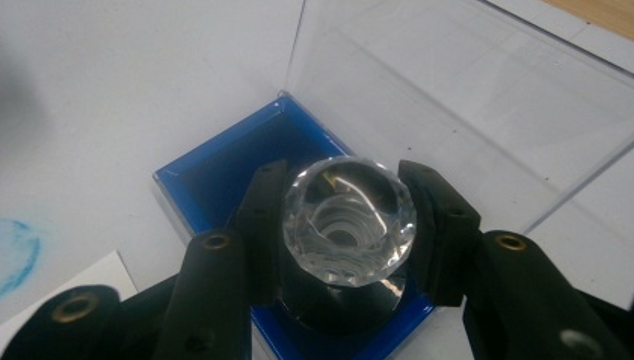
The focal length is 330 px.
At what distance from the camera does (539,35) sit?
23.5cm

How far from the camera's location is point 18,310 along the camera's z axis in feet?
0.489

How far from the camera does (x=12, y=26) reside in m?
0.261

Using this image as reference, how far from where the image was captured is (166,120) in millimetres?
205

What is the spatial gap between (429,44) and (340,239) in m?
0.199

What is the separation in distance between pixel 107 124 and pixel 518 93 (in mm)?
260

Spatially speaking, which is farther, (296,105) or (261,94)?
(261,94)

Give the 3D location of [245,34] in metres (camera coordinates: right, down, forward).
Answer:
(-0.054, -0.110, 0.247)

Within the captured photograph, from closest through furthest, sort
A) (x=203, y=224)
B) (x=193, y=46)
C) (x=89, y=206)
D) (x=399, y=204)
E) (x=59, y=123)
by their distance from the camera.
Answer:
(x=399, y=204), (x=203, y=224), (x=89, y=206), (x=59, y=123), (x=193, y=46)

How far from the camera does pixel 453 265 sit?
0.078m

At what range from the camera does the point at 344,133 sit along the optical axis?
0.195m

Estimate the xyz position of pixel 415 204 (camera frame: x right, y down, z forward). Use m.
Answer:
(0.027, 0.007, 0.089)

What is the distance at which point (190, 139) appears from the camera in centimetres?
19.6

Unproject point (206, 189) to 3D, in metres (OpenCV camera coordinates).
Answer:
(-0.055, 0.005, 0.162)

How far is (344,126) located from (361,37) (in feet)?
0.281

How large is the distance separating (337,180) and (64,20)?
30.0 centimetres

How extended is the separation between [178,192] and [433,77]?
0.564 ft

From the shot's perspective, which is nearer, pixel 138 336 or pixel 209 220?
pixel 138 336

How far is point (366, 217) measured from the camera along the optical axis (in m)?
0.089

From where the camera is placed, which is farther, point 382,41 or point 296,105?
point 382,41

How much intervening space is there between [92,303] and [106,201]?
0.462 feet

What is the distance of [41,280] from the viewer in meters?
0.156

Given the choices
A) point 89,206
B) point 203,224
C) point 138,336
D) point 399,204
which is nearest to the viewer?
point 138,336
